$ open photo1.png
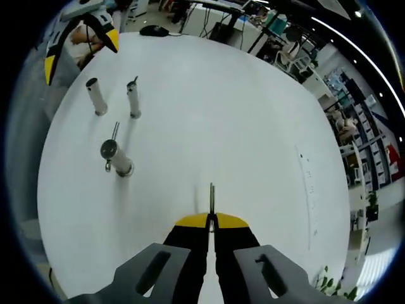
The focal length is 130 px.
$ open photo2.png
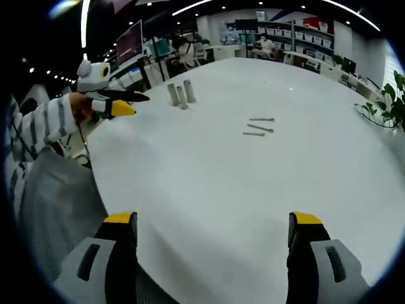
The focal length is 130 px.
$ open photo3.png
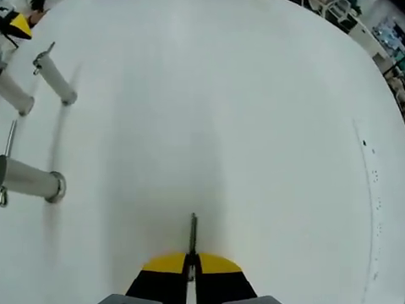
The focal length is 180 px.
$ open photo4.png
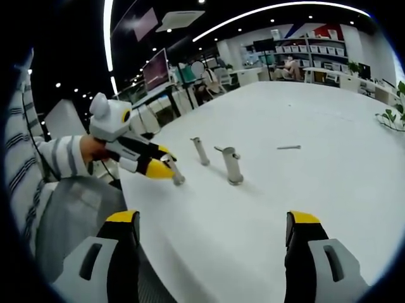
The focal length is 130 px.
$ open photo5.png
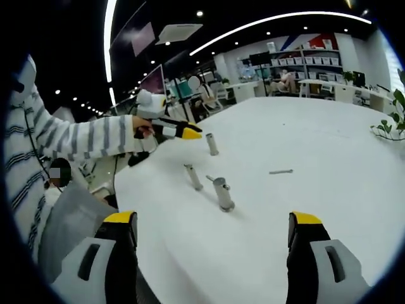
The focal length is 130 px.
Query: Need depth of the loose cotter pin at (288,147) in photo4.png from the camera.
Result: 0.246 meters
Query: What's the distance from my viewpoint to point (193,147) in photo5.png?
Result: 0.482 meters
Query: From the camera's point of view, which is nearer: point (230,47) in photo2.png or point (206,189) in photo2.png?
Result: point (206,189) in photo2.png
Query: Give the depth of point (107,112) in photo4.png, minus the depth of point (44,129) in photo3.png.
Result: 0.041 meters
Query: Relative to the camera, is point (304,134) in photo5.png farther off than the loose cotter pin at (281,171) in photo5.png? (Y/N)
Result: Y
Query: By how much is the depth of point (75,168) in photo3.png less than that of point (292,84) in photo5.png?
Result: 2.946 meters
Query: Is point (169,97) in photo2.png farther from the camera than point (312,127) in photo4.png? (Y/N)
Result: Y
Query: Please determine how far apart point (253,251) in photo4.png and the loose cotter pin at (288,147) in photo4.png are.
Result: 0.213 meters
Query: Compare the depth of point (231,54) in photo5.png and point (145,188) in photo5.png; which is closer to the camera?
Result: point (145,188) in photo5.png
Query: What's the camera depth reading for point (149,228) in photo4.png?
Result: 0.187 meters
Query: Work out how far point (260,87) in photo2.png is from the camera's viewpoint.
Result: 0.377 meters
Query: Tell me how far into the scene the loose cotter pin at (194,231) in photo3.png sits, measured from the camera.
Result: 0.117 meters
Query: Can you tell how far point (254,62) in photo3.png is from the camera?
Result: 0.188 meters
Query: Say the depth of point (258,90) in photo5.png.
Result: 3.367 meters
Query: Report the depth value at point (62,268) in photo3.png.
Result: 0.087 meters
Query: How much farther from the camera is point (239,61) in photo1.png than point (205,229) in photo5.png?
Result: 0.180 meters
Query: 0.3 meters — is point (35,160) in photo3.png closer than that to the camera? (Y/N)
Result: Y
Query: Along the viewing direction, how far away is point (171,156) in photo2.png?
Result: 0.223 meters
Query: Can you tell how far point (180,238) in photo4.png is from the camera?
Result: 0.163 meters
